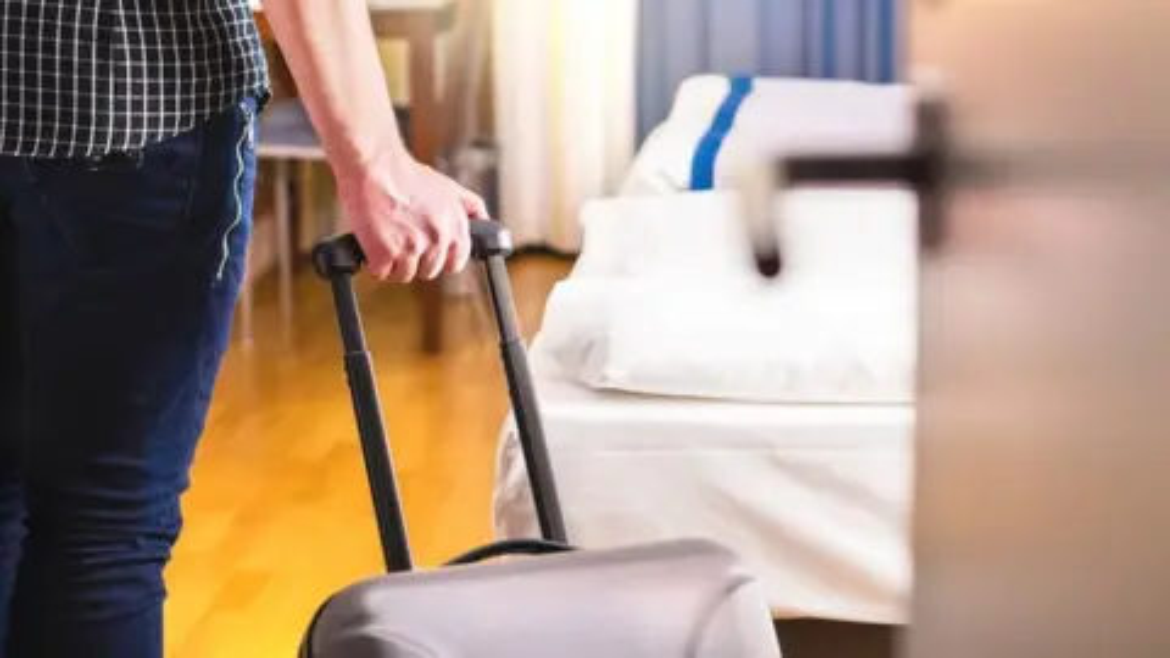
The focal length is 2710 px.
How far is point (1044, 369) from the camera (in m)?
1.758
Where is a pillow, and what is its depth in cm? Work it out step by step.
Position in the image: (734, 337)
Edges: (544, 332), (910, 347)
Span in pixels = √((910 - 544)² + (347 - 332)²) = 366 px
Actual span ≈ 50.7 cm
Distance = focal length · actual span / span in pixels = 2710 · 50.7 / 366 = 375.4 cm
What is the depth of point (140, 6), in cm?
279.3
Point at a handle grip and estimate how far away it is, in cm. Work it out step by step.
Position in the image: (354, 259)
Edges: (313, 259), (510, 237)
Span in pixels = √((510 - 313)² + (259 - 237)²) = 198 px
Actual span ≈ 22.3 cm
Distance = focal length · actual span / span in pixels = 2710 · 22.3 / 198 = 305.2 cm
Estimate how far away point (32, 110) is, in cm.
276.6
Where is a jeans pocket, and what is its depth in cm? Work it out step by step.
Position in the image: (123, 201)
Edges: (42, 218), (196, 183)
Span in pixels = √((196 - 42)² + (218 - 183)²) = 158 px
Actual span ≈ 16.3 cm
Distance = focal length · actual span / span in pixels = 2710 · 16.3 / 158 = 279.6 cm
